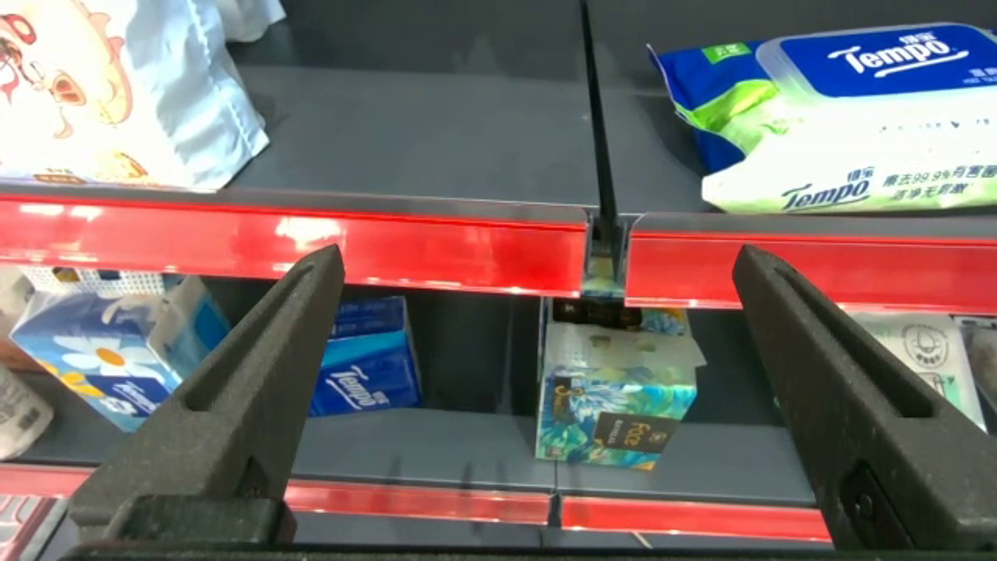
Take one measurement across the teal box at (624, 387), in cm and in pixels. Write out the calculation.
Actual size: about 13.3 cm
Opposite edges: (540, 382), (696, 392)
Size in the image = sqrt((696 - 540)^2 + (392 - 382)^2) = 156 px
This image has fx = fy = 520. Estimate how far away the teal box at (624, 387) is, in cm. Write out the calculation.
Depth = focal length * actual size / size in the image = 520 * 13.3 / 156 = 44.3 cm
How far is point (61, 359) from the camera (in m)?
0.486
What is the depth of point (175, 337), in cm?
49.7
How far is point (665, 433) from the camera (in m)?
0.505
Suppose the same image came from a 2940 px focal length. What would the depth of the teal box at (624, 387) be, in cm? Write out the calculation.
Depth = focal length * actual size / size in the image = 2940 * 13.3 / 156 = 250.7 cm
